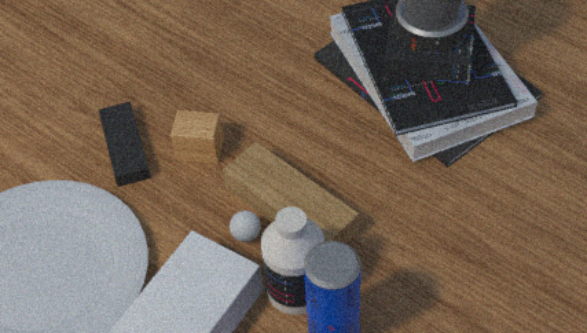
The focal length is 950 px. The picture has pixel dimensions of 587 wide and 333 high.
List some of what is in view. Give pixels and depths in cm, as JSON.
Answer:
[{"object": "block", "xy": [124, 145], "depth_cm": 112.4}]

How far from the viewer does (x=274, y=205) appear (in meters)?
1.04

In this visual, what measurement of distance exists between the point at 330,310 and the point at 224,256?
0.15 meters

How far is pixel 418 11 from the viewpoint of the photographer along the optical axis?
106.7cm

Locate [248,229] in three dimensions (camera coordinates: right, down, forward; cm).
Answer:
(-4.9, 6.8, 103.2)

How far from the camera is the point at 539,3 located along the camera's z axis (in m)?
1.27

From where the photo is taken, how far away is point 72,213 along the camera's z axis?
1081 mm

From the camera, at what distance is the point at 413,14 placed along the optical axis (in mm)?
1079

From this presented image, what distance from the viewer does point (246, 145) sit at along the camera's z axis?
114.3 centimetres

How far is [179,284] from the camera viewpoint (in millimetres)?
968

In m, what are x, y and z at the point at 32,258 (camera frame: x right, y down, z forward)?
(-0.289, 0.101, 1.052)

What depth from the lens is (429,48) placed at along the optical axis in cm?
109.9
